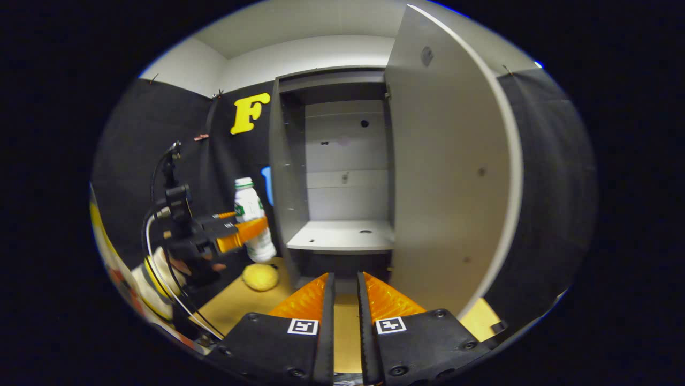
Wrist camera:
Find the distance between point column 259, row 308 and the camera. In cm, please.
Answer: 49 cm
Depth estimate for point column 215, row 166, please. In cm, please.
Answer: 86 cm
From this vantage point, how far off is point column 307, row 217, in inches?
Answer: 28 in
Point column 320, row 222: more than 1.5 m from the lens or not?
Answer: nope
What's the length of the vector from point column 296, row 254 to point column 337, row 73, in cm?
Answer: 70 cm
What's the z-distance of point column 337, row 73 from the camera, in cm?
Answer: 41 cm
